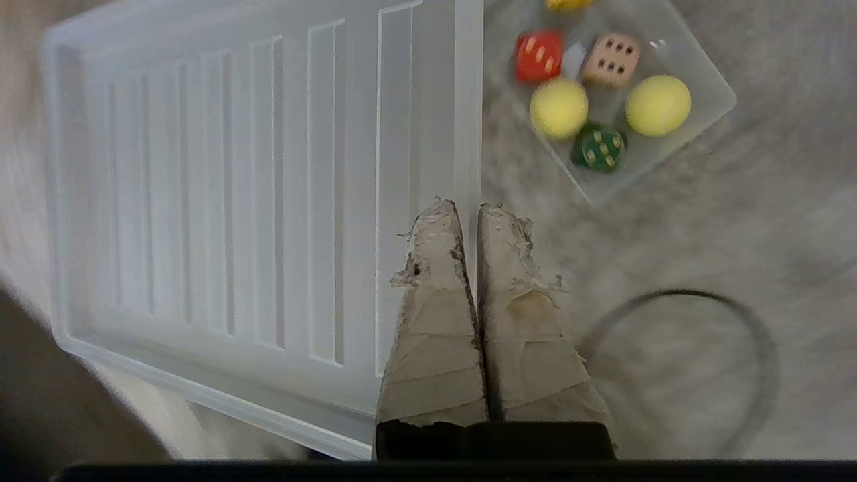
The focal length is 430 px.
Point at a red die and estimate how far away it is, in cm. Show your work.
Pixel: (539, 55)
Edges: (538, 31), (538, 83)
Apparent size = 83 - 31 = 52 px
Physical size ~ 5.7 cm
Distance from the camera = focal length * physical size / apparent size = 430 * 5.7 / 52 = 47.1 cm
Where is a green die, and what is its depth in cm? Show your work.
Pixel: (598, 148)
Edges: (574, 141), (622, 155)
Apparent size = sqrt((622 - 574)**2 + (155 - 141)**2) = 50 px
Physical size ~ 5.6 cm
Distance from the camera = focal length * physical size / apparent size = 430 * 5.6 / 50 = 48.2 cm
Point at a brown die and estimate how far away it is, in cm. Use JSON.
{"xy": [611, 61], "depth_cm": 47.6}
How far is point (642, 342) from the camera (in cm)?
58.5
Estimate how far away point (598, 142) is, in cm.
49.5
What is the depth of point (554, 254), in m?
0.578
